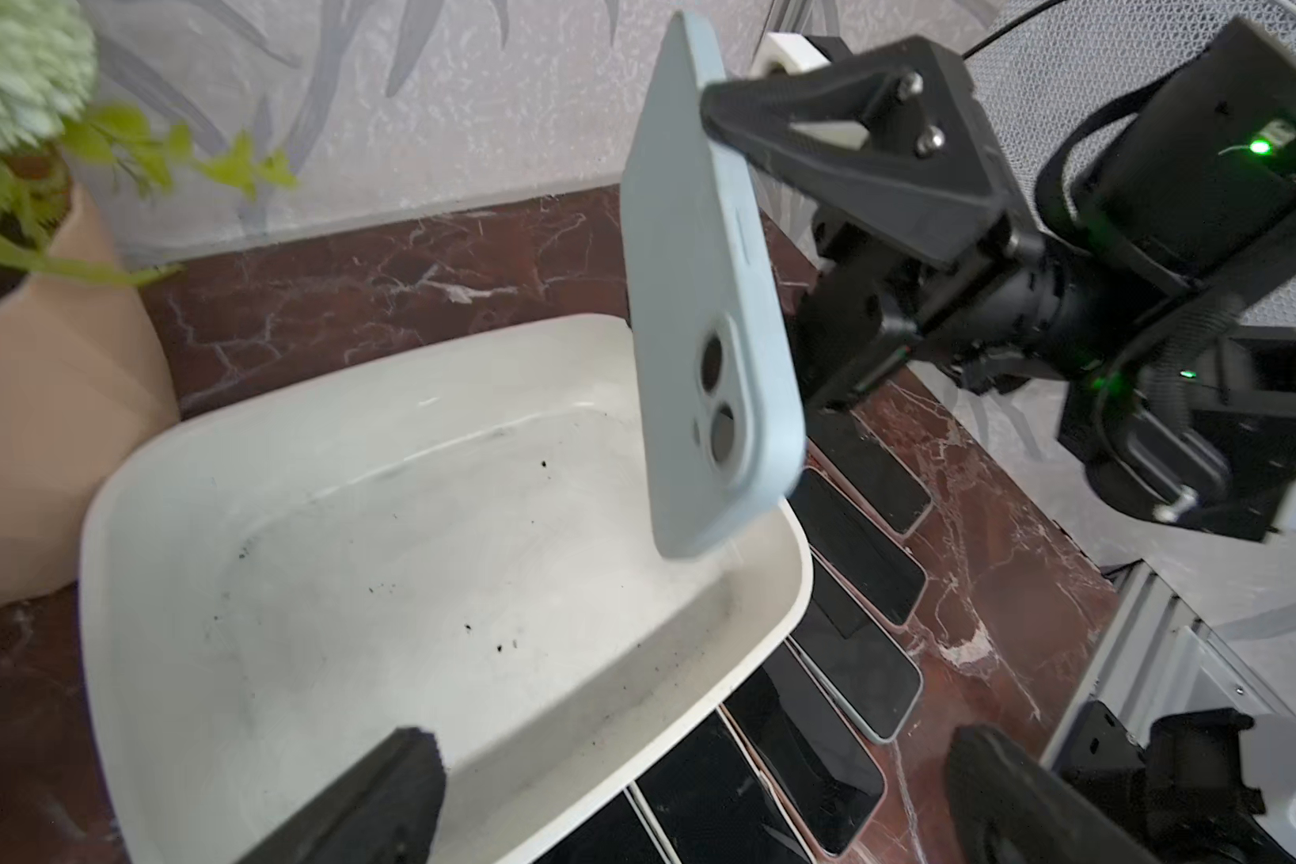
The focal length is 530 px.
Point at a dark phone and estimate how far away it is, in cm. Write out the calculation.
Location: (739, 848)
Opposite edges: (681, 863), (775, 802)
Span in pixels = sqrt((775 - 681)^2 + (863 - 802)^2) = 112 px
Physical span ≈ 7.0 cm
Distance = focal length * physical span / span in pixels = 530 * 7.0 / 112 = 33.1 cm
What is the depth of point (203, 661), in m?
0.29
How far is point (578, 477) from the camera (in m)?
0.44
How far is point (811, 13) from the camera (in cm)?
66.1
